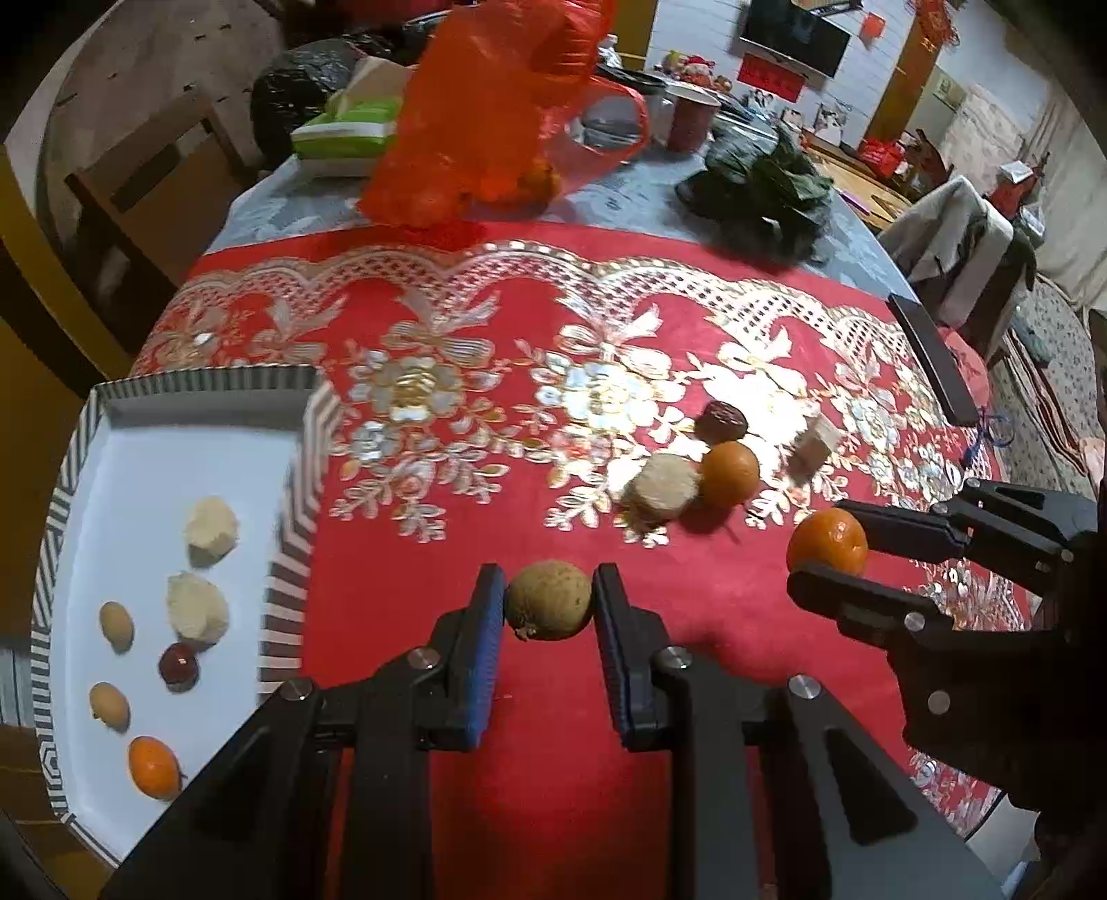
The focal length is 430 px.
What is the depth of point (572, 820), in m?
0.14
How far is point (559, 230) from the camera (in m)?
0.30
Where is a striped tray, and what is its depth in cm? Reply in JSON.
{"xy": [243, 435], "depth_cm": 20.2}
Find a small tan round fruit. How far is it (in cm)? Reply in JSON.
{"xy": [547, 601], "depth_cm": 10.7}
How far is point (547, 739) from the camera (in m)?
0.16
